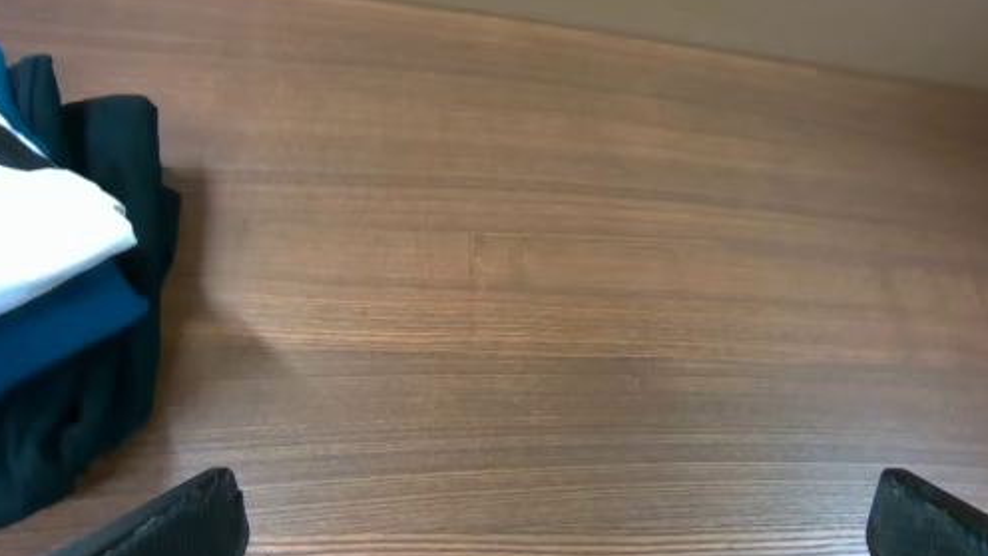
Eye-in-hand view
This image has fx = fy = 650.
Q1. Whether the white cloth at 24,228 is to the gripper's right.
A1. No.

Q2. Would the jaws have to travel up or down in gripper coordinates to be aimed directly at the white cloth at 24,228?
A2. down

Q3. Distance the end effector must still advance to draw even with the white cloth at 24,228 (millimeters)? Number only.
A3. 189

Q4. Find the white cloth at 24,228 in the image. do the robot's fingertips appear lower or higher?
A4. Lower.

